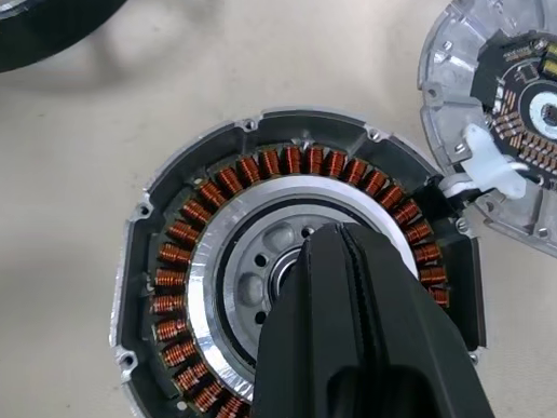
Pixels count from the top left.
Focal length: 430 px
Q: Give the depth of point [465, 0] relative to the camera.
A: approx. 123 mm
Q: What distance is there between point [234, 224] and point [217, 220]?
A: approx. 4 mm
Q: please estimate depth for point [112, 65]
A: approx. 135 mm
